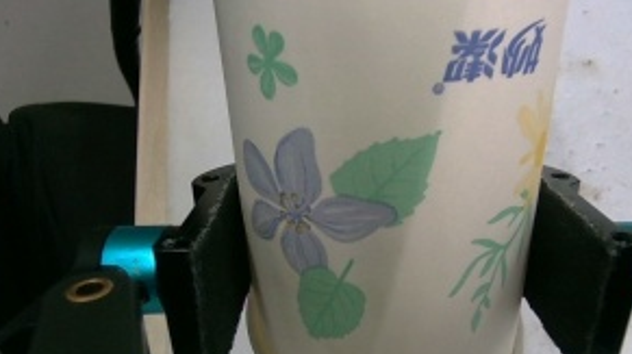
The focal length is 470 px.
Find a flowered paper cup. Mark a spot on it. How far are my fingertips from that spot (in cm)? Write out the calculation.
Where the fingertips would meet: pixel (380, 250), depth: about 11.2 cm
Flowered paper cup: pixel (387, 146), depth: about 7.0 cm
Forward = object depth - fingertip depth = 7.0 - 11.2 = -4.2 cm
Right of the fingertips: about -0.2 cm
Down from the fingertips: about -1.8 cm
Distance = sqrt(forward^2 + right^2 + down^2) = sqrt((-4.2)^2 + (-0.2)^2 + (-1.8)^2) = 4.6 cm
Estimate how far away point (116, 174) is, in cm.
31.3
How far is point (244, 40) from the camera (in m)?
0.072
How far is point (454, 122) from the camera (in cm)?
6.9
